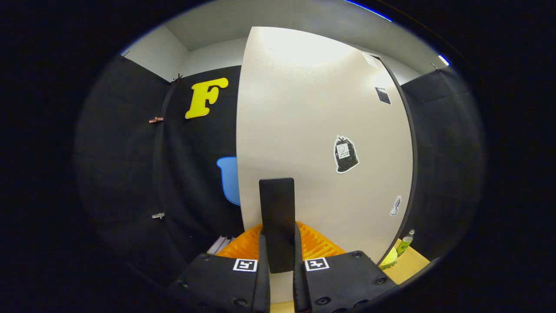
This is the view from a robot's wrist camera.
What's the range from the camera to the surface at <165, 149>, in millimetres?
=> 649 mm.
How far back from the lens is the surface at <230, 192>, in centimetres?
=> 70.0 cm.
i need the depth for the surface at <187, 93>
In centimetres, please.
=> 68.4 cm.
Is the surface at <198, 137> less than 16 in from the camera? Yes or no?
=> No.
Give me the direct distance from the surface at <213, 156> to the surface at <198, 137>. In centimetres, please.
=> 16.2 cm.
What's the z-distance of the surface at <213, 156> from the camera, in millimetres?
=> 718 mm.
